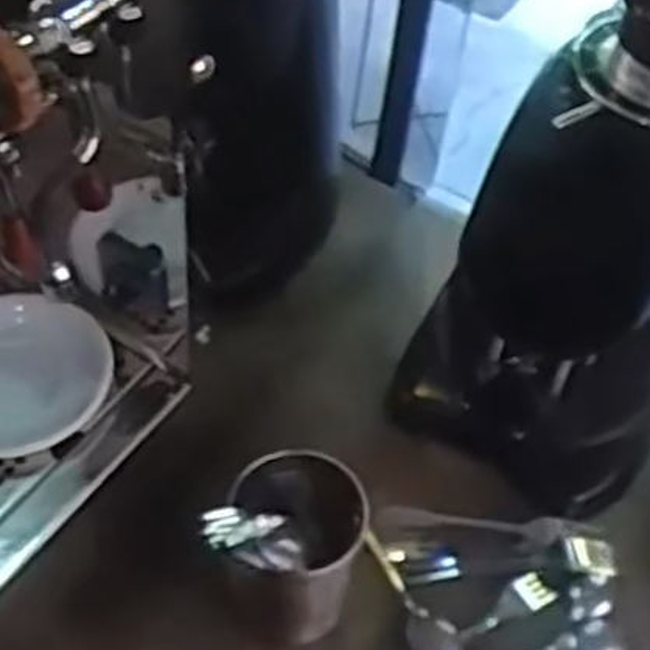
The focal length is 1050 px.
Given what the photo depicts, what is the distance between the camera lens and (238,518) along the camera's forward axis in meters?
0.713

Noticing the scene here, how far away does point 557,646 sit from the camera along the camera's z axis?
0.821m

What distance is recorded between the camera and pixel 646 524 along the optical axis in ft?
2.950

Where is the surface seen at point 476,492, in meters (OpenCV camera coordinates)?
(0.123, 0.134, 0.881)

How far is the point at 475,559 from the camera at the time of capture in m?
0.852

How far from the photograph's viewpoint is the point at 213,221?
3.093 ft

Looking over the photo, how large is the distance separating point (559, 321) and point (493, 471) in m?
0.144

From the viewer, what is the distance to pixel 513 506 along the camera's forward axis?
0.873 meters

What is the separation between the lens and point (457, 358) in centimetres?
95.6

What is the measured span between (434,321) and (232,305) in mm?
219

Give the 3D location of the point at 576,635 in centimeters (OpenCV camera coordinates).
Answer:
(18.8, 23.1, 82.7)

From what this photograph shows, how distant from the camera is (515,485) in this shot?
87.9 centimetres

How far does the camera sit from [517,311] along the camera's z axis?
3.045 feet

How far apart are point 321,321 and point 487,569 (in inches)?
10.79

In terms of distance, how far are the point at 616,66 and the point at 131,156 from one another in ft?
1.320

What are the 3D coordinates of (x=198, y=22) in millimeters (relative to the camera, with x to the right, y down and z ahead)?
(-92, -220, 740)

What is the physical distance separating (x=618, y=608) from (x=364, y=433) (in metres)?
0.243
